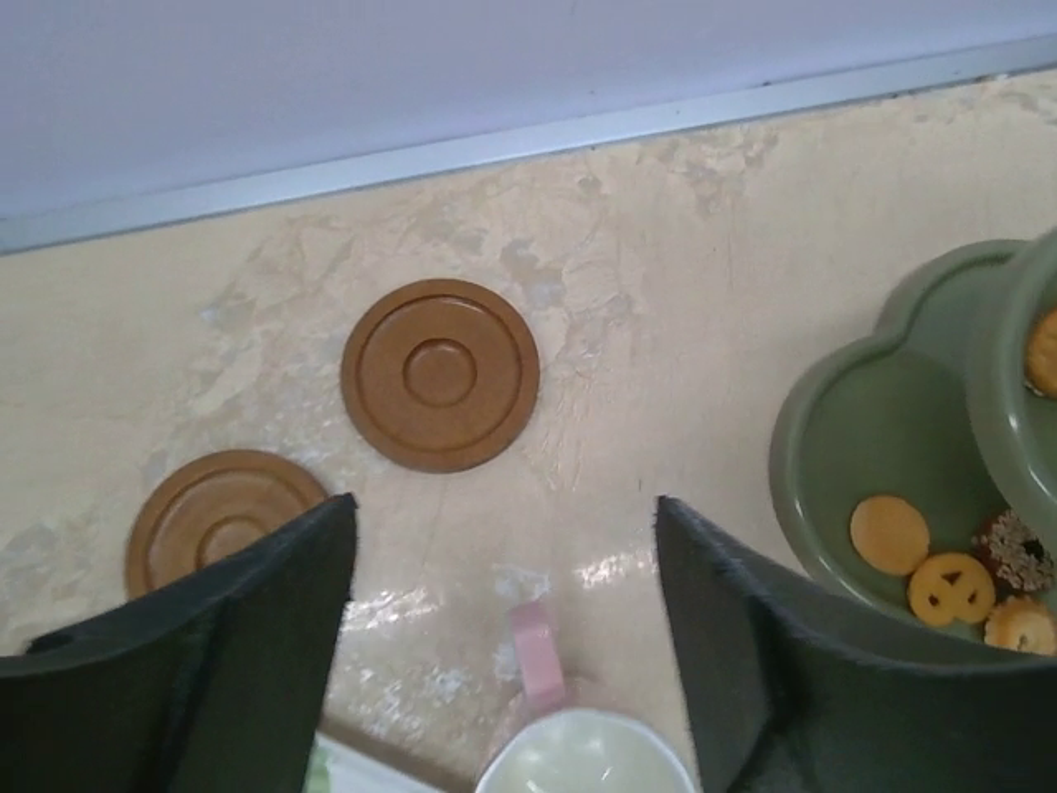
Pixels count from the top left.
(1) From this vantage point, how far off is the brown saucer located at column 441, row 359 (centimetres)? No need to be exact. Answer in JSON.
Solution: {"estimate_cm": 36}
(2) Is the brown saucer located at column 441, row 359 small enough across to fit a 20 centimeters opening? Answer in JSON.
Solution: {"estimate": true}
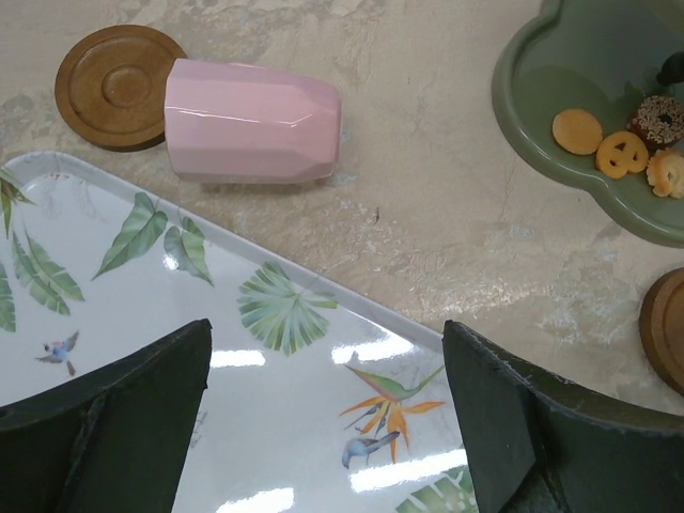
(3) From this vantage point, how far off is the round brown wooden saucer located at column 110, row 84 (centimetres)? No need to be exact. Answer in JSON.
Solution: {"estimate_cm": 34}
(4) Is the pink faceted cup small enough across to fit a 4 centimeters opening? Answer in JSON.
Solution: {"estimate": false}
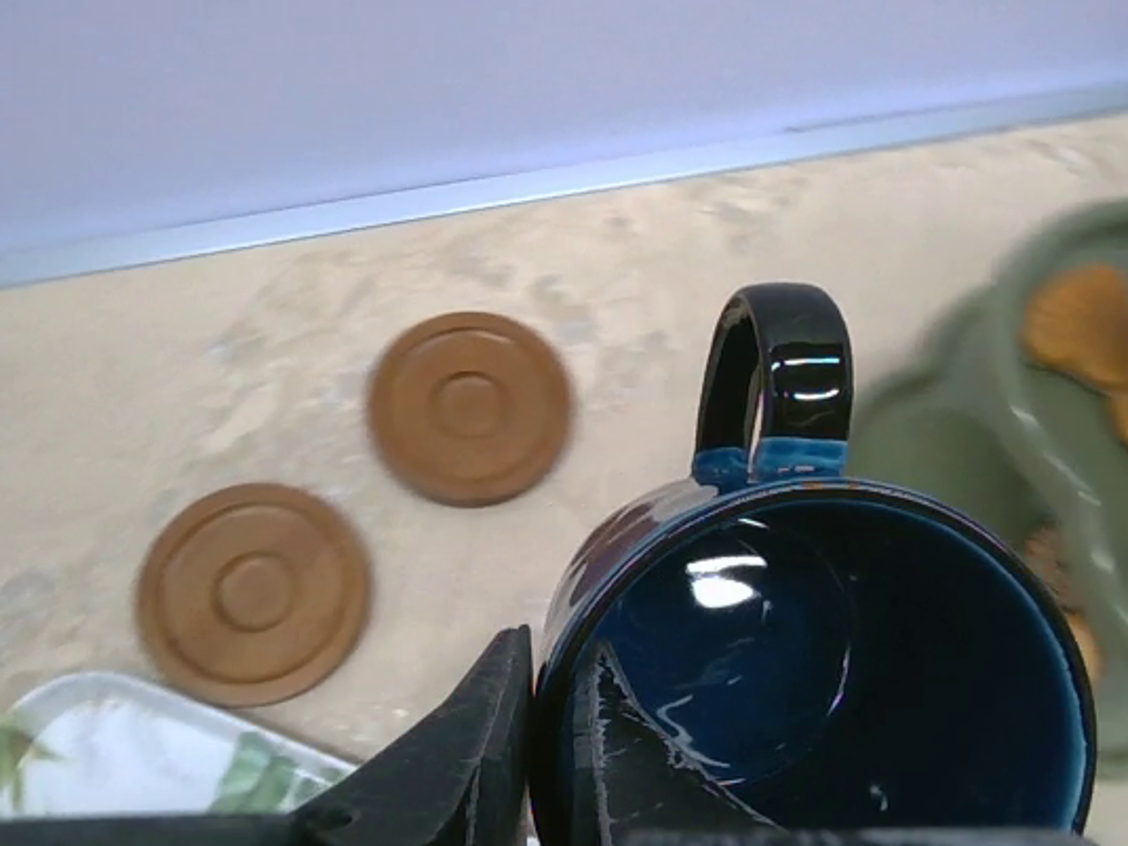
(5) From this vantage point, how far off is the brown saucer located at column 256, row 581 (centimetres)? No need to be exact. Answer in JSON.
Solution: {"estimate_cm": 40}
